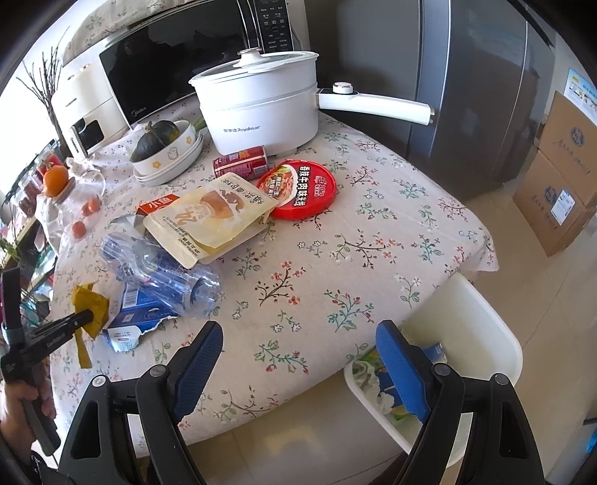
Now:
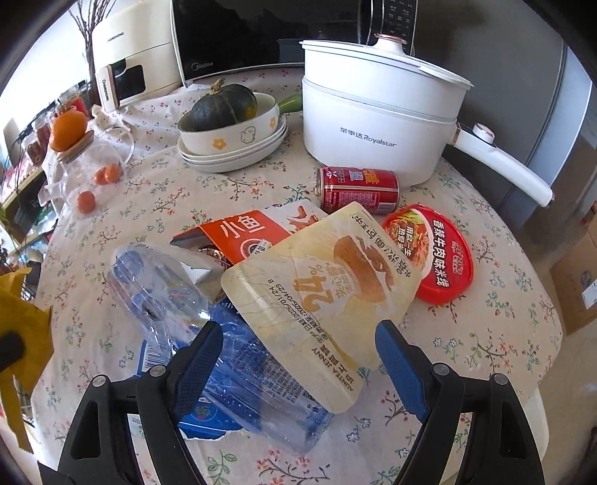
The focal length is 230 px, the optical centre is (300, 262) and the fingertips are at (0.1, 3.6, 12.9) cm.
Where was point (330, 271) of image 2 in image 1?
[196, 208]
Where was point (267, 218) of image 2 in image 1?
[175, 195]
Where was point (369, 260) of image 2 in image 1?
[226, 199]
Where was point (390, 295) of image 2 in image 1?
[238, 214]
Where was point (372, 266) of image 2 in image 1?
[227, 201]
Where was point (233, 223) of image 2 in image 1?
[155, 202]
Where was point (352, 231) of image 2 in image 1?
[218, 187]
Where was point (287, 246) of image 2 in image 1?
[175, 202]
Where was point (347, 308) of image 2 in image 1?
[204, 222]
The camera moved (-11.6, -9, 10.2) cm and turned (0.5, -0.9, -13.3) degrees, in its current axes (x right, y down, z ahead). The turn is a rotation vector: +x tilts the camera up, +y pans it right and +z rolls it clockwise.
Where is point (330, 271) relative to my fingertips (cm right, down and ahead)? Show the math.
Same point in image 1: (196, 208)
Lens distortion: too large to triangulate
Depth ≈ 14.0 cm
Right of the camera = (x - centre x) · depth / focal length = (330 - 300) · 14.0 / 230 = 1.8 cm
Down from the camera = (y - centre y) · depth / focal length = (271 - 262) · 14.0 / 230 = 0.5 cm
From the fingertips = (right, down, depth) - fingertips = (1.8, 0.5, 14.0) - (0.1, 3.6, 12.9) = (1.7, -3.1, 1.1) cm
Would the fingertips close on that exact spot? no
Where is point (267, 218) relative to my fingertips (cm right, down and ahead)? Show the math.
Same point in image 1: (175, 195)
Lens distortion: too large to triangulate
Depth ≈ 16.8 cm
Right of the camera = (x - centre x) · depth / focal length = (267 - 300) · 16.8 / 230 = -2.4 cm
Down from the camera = (y - centre y) · depth / focal length = (218 - 262) · 16.8 / 230 = -3.2 cm
From the fingertips = (right, down, depth) - fingertips = (-2.4, -3.2, 16.8) - (0.1, 3.6, 12.9) = (-2.5, -6.8, 3.9) cm
Would the fingertips close on that exact spot? no
